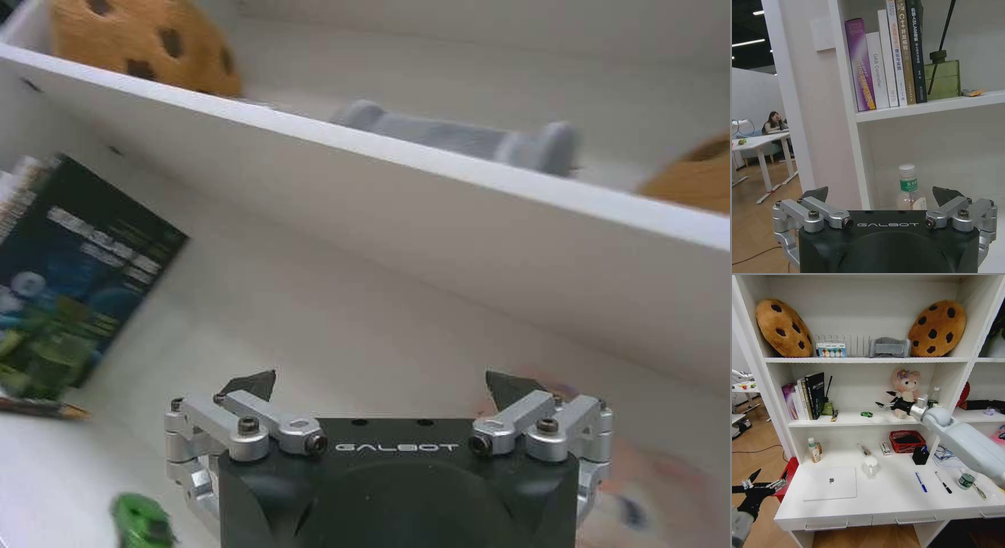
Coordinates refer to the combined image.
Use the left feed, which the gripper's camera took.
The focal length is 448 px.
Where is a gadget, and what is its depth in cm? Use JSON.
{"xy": [140, 520], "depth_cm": 34.5}
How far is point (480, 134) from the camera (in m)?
0.33
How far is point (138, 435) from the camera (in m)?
0.56
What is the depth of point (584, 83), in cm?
53.6
